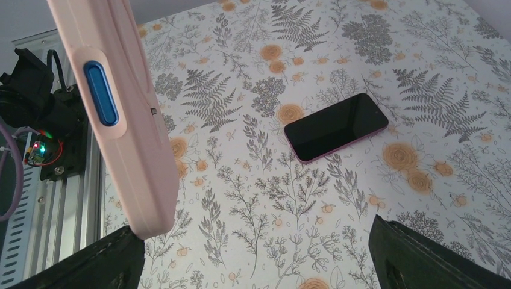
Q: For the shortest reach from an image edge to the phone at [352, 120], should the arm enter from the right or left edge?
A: right
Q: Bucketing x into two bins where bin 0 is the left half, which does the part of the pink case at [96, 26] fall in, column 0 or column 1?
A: column 0
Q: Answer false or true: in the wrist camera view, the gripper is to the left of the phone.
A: true
